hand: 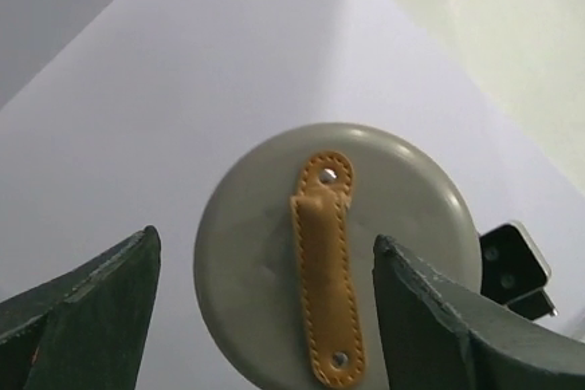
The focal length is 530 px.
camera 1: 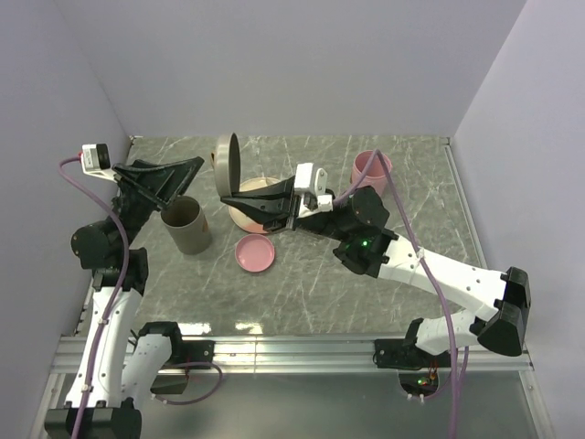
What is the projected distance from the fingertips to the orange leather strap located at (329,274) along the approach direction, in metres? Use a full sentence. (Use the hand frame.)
Measured along the approach axis, the fingertips are short of the orange leather strap located at (329,274) by 0.005 m.
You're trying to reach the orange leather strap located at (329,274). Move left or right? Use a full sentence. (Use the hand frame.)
The side of the gripper that the orange leather strap located at (329,274) is on is the right.
